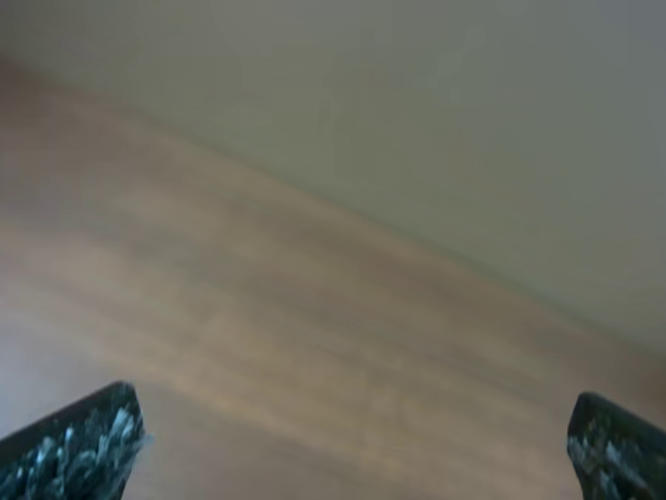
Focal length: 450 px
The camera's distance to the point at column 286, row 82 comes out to 23.5 inches.
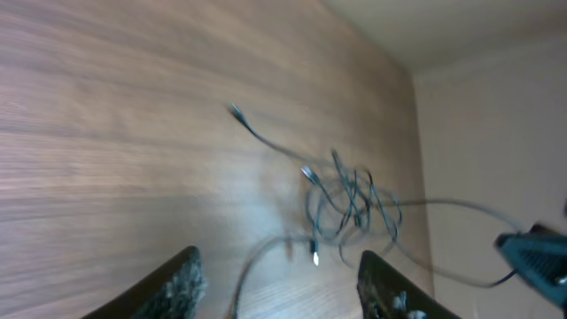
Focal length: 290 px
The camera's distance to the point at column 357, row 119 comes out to 24.9 inches.
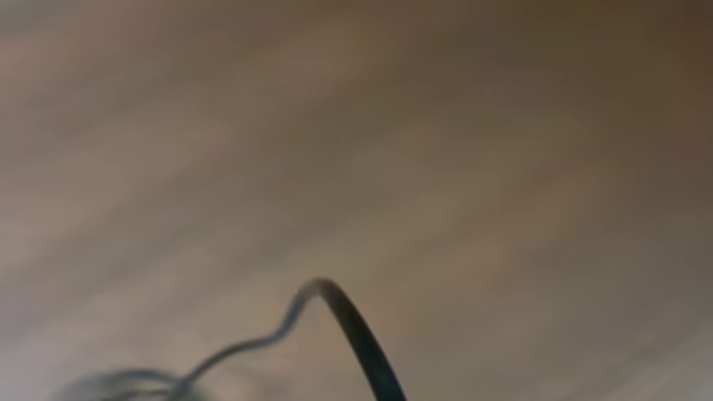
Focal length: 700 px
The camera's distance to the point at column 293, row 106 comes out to 22.5 inches.
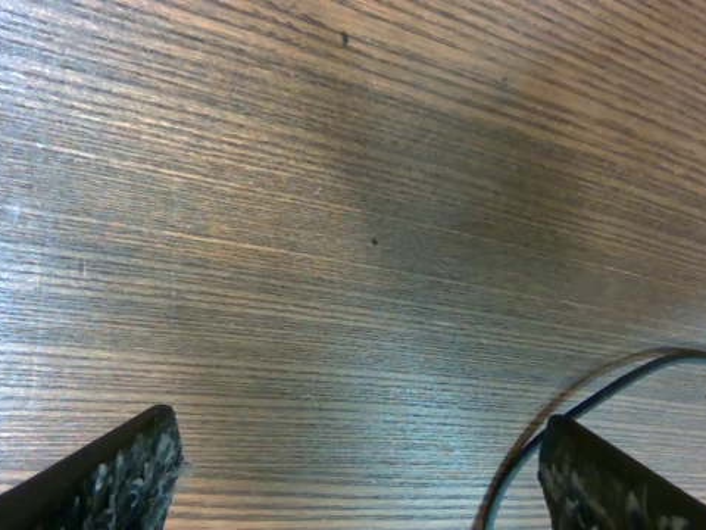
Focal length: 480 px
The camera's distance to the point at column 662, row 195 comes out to 6.1 inches.
